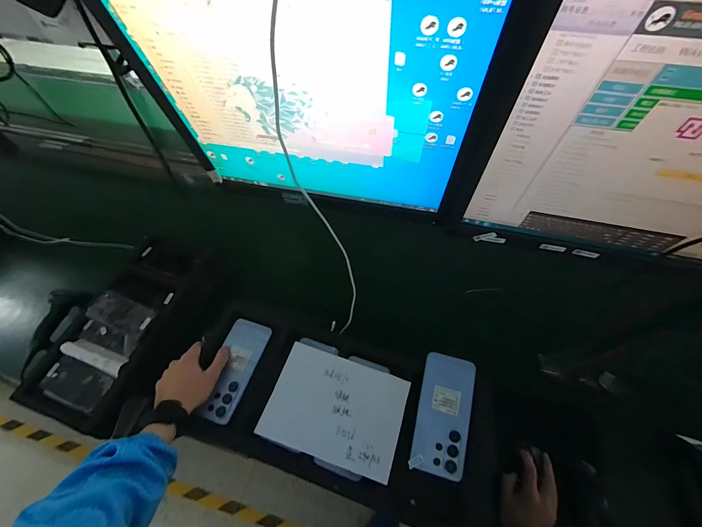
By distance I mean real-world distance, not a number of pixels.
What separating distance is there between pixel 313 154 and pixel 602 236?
37.8cm

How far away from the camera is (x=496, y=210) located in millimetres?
387

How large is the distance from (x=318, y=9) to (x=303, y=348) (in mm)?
454

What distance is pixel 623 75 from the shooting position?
0.753 ft

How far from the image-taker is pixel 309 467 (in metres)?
0.44

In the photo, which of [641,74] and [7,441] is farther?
[7,441]

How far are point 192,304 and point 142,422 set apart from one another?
44.6cm

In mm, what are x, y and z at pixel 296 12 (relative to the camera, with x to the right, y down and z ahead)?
(-43, -198, 238)

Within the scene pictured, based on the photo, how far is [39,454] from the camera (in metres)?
1.29

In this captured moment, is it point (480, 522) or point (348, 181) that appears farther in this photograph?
point (480, 522)

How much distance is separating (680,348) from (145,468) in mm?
942

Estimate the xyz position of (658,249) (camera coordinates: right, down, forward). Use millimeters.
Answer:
(370, -17, 364)

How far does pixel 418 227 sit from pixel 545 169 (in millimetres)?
194

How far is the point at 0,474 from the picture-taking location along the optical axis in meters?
1.24

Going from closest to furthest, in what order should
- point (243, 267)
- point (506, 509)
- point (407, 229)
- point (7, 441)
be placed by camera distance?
point (407, 229) < point (506, 509) < point (243, 267) < point (7, 441)

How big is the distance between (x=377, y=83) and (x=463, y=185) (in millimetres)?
162

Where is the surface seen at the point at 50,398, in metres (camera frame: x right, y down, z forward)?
(-0.656, 0.294, 0.660)

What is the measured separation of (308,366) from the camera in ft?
1.68

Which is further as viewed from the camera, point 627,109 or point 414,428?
point 414,428

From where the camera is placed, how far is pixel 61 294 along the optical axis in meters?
0.83

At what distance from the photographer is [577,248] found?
405mm

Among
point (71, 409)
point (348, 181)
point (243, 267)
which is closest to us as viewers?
point (348, 181)

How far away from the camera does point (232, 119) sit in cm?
36.4
